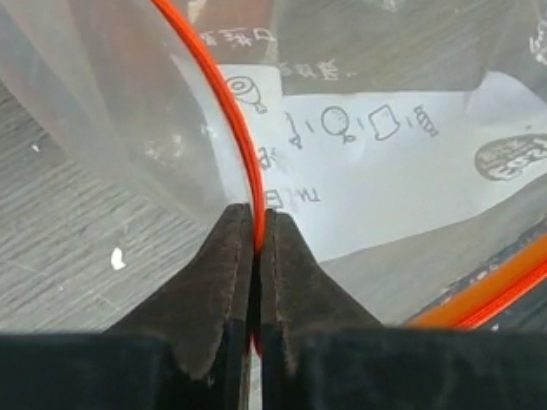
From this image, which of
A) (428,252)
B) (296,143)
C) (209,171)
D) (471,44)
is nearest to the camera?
(209,171)

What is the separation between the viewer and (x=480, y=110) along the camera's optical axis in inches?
13.68

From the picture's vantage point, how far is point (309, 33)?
294 millimetres

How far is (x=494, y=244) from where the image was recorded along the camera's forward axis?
0.38m

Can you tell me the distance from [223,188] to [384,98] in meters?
0.09

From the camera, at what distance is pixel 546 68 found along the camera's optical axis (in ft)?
1.17

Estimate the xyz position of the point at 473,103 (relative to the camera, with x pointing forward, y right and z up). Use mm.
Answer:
(344, 101, 52)

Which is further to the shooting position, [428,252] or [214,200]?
[428,252]

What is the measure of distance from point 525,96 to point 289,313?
0.30 metres

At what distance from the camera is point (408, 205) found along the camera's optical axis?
0.34 metres

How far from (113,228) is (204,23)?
0.298 ft

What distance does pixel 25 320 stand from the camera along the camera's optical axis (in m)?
0.27

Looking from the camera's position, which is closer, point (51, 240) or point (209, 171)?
point (51, 240)

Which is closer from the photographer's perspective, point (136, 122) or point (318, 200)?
point (136, 122)

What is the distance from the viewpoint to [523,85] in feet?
1.16

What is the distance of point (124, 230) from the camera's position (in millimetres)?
281

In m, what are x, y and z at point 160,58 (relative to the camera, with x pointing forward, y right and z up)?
(0.264, -0.044, 0.058)

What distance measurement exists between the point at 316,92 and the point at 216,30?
0.06 meters

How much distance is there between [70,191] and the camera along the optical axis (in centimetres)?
26.7

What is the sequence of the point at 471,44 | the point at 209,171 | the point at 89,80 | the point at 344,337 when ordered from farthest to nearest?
the point at 471,44
the point at 209,171
the point at 89,80
the point at 344,337

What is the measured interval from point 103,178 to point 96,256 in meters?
0.03

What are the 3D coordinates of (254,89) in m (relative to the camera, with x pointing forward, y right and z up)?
(0.294, -0.008, 0.051)
